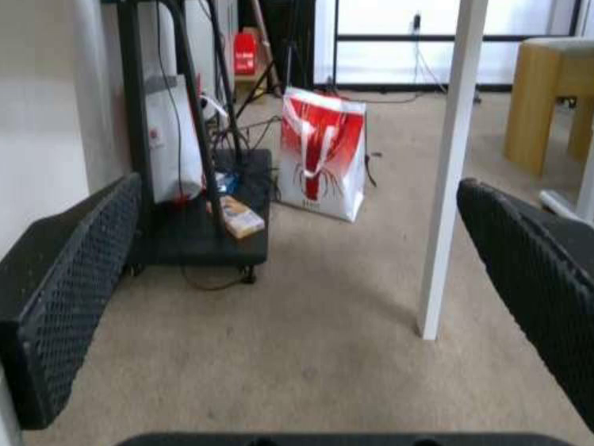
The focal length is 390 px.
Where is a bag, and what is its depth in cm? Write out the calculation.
Location: (323, 169)
Edge pixels: (280, 151), (363, 157)
Span in the image = sqrt((363 - 280)^2 + (157 - 151)^2) = 83 px
True span ≈ 28.9 cm
Depth = focal length * true span / span in the image = 390 * 28.9 / 83 = 135.8 cm
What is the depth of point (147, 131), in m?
1.036
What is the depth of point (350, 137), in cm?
126.5
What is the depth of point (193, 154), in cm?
115.6
